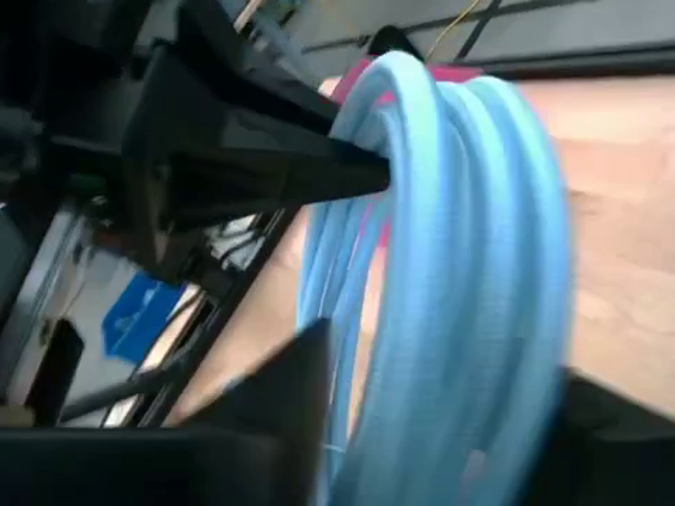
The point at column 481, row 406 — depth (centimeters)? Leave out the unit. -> 7.4
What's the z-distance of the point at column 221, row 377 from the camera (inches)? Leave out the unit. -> 23.4
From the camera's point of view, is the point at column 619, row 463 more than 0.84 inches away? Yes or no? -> Yes
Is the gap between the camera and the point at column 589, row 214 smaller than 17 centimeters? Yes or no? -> No
